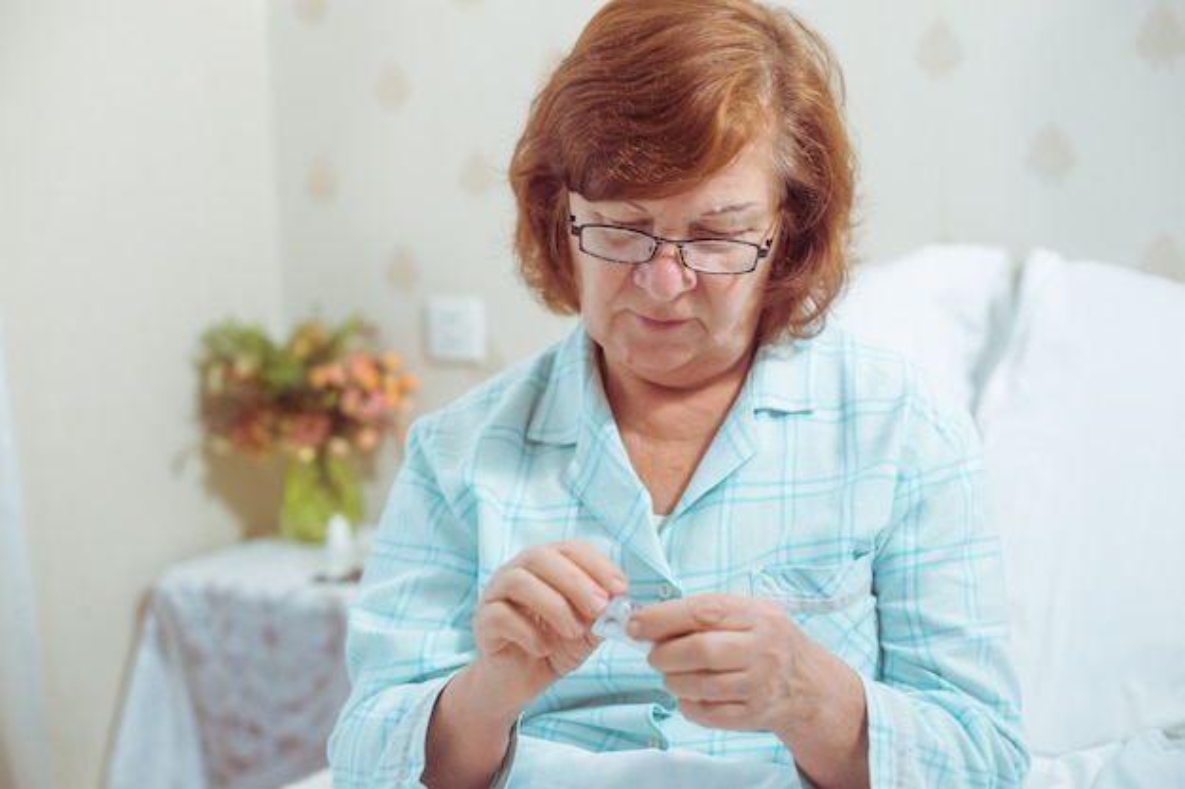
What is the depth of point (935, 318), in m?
1.677
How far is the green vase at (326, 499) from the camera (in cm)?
226.0
